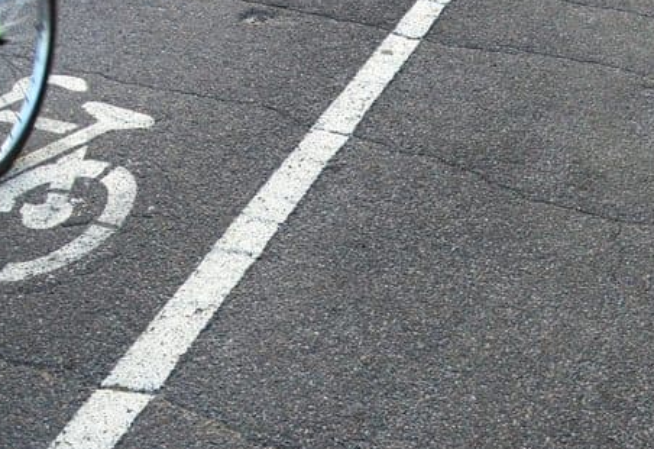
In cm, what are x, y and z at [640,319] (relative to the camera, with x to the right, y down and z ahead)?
(102, 31, 389)

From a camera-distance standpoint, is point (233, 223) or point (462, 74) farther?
point (462, 74)

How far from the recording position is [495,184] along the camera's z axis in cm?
466

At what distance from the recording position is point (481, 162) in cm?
481

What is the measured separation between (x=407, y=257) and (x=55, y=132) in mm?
1543

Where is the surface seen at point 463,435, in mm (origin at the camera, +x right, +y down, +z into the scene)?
(382, 588, 3352)

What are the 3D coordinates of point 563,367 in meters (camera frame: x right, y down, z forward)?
(0.72, 0.43, 3.66)

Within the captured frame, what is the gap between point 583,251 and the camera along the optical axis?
425cm

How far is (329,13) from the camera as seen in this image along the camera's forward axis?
241 inches

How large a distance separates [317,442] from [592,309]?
1147mm

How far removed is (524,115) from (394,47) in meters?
0.86

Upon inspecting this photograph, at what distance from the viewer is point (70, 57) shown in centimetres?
546

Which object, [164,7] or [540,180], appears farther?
[164,7]

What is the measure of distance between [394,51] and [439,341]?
91.5 inches

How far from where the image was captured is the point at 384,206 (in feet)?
14.6

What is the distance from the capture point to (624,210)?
452cm

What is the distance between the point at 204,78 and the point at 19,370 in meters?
2.13

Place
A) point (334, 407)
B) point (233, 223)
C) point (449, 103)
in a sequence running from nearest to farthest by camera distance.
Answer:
1. point (334, 407)
2. point (233, 223)
3. point (449, 103)

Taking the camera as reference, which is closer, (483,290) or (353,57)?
(483,290)

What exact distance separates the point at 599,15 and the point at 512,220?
2.32 metres

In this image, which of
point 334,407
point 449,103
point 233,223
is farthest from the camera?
point 449,103

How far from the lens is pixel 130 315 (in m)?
3.80

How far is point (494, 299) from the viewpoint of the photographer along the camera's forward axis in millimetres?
3962
